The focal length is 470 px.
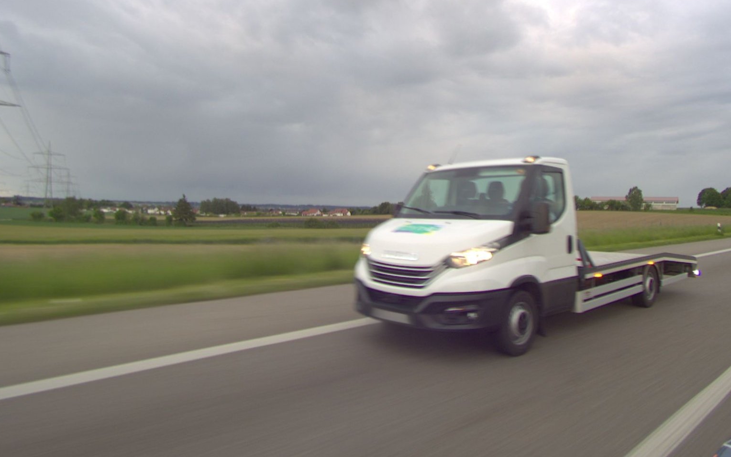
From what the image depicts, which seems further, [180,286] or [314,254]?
[314,254]

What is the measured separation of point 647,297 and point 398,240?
4.64 meters

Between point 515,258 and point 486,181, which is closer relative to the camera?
point 515,258

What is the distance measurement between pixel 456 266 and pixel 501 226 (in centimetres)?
66

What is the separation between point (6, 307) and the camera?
7142 millimetres

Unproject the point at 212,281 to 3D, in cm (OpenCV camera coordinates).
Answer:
(-337, 112, 1043)

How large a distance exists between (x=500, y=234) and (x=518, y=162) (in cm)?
134

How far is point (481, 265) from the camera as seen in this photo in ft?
16.5

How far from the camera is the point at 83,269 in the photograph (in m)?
10.2

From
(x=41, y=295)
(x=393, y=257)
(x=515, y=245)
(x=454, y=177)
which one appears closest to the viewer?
(x=515, y=245)

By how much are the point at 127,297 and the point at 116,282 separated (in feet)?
5.13

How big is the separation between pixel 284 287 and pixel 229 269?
7.00 ft

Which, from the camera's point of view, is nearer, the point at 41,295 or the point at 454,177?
the point at 454,177

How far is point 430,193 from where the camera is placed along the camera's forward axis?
674 cm

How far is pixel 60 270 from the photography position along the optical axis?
9554 mm

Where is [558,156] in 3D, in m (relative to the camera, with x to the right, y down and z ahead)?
(2.50, -0.89, 6.17)

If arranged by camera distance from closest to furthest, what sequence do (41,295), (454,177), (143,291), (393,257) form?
(393,257) → (454,177) → (41,295) → (143,291)

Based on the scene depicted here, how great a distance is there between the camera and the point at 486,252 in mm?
5351

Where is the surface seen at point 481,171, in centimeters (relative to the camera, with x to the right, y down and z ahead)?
(156, -74, 640)

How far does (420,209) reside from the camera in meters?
6.77

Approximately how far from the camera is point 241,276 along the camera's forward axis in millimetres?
10848

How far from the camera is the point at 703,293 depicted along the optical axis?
9.05 m

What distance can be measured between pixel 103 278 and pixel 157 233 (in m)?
74.9
